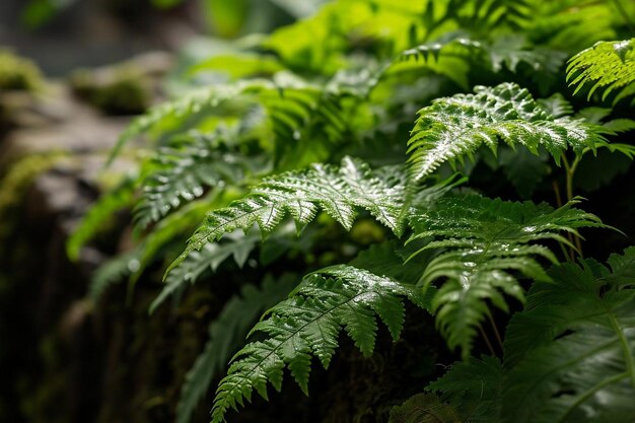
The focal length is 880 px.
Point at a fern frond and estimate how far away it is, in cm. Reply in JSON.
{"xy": [313, 198], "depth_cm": 56.8}
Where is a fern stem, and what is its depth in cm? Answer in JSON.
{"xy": [570, 195], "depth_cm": 61.6}
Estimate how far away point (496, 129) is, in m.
0.534
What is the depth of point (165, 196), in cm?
71.4
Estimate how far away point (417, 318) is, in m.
0.683
